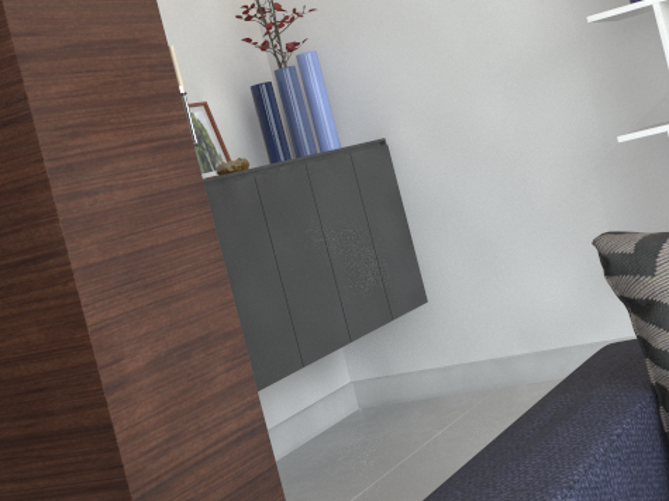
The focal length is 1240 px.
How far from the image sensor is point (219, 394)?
3135 millimetres

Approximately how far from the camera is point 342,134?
4.34 m

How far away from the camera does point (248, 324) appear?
3.36 metres

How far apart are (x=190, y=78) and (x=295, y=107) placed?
1.21ft

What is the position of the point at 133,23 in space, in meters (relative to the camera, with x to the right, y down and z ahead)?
(-0.50, -0.57, 3.11)

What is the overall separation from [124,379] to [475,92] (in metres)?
1.74

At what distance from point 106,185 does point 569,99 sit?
1658 millimetres

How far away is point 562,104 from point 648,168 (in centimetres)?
34

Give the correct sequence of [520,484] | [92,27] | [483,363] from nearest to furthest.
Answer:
[520,484], [92,27], [483,363]

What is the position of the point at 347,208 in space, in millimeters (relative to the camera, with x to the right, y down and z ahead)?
(41, -132, 3918)

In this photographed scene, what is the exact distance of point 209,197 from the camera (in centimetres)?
331

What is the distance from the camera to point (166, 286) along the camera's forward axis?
3038mm

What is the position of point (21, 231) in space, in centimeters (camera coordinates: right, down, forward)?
(-70, -4, 282)

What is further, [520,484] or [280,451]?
[280,451]

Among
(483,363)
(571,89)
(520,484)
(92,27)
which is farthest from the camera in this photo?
(483,363)

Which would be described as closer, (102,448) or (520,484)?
(520,484)

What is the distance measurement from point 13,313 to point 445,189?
175 centimetres

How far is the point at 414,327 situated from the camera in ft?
14.2

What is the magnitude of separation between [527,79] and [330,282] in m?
0.93

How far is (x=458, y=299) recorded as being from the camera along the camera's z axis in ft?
13.9

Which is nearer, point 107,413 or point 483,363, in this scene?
point 107,413

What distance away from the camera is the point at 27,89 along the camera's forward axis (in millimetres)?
2752

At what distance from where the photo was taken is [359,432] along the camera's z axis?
411 cm
